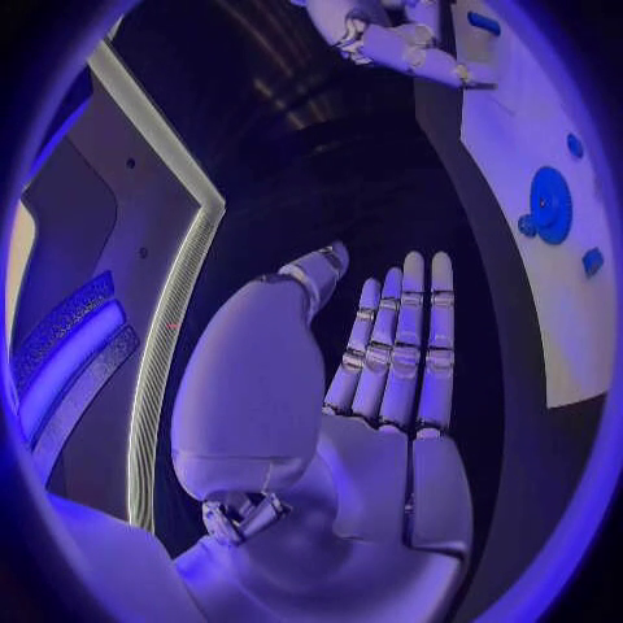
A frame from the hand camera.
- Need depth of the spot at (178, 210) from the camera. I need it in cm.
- 112.4 centimeters
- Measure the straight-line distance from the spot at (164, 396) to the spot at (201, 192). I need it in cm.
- 144.7 centimeters
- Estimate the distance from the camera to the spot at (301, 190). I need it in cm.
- 104.2 centimeters
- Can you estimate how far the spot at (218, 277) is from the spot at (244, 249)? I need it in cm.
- 25.8 centimeters
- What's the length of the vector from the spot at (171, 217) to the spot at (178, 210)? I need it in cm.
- 7.7 centimeters
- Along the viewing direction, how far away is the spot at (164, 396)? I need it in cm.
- 106.9 centimeters
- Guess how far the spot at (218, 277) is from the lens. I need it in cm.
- 114.8 centimeters
